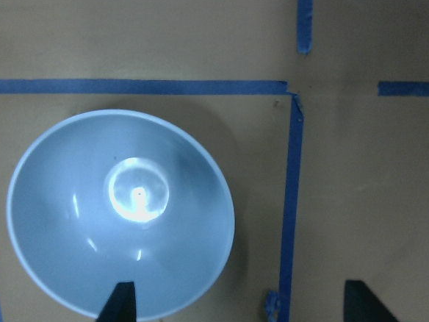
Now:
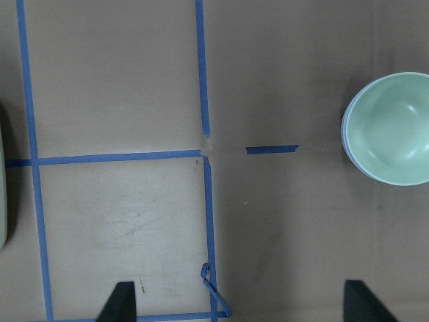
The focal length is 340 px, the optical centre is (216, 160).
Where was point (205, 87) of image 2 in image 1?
out of view
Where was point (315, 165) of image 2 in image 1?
out of view
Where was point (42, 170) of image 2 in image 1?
out of view
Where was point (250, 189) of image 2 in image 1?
[372, 164]
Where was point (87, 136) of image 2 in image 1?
[57, 38]
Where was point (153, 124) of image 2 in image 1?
[194, 21]
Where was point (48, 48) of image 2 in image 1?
out of view
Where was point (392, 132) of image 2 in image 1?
out of view
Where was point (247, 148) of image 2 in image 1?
[380, 84]
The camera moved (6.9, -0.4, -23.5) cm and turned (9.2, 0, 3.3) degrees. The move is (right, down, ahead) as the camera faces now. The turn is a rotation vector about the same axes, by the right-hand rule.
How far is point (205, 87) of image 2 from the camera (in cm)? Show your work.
In image 1: out of view, so can't triangulate
Estimated depth ≈ 47.0 cm
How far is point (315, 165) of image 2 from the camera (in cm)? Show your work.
In image 1: out of view, so can't triangulate
Estimated depth ≈ 48.3 cm
